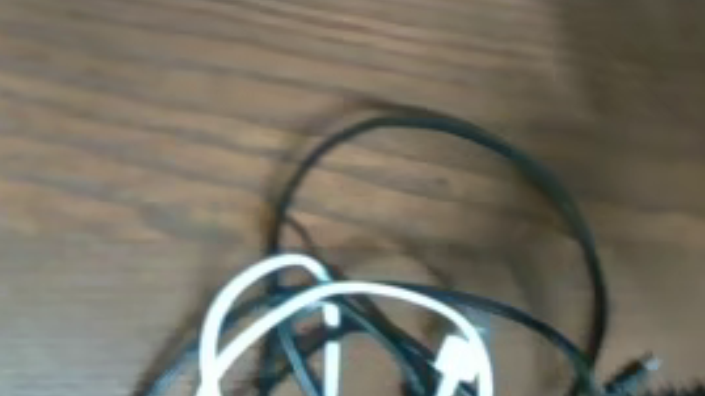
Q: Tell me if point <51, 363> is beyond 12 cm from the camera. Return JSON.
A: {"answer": true}
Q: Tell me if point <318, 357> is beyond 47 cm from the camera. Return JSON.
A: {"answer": false}
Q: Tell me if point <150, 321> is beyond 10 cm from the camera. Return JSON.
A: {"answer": true}
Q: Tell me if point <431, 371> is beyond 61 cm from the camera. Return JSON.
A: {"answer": false}
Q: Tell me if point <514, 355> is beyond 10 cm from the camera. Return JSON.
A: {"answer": true}
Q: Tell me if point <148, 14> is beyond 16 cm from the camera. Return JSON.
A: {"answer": true}
